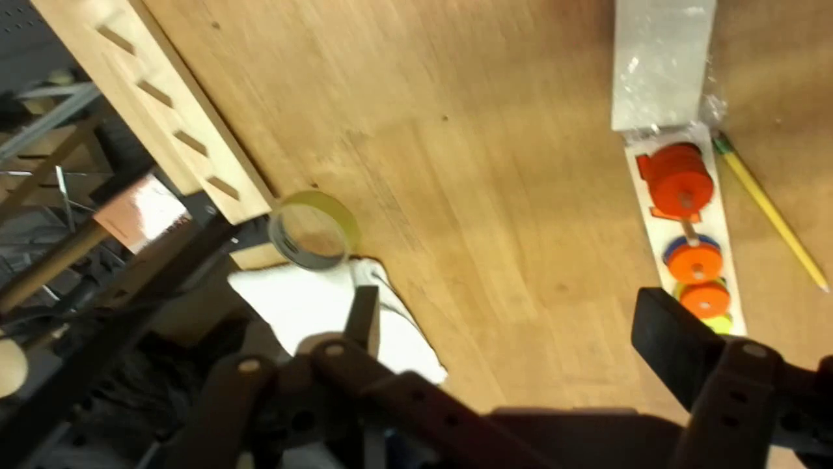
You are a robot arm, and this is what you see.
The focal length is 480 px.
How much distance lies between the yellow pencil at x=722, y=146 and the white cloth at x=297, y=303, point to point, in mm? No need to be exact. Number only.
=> 418
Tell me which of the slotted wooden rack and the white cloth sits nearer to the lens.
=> slotted wooden rack
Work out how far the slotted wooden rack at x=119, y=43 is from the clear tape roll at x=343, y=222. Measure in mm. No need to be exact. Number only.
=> 227
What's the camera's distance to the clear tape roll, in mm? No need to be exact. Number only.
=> 443
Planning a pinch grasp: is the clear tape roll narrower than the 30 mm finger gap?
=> no
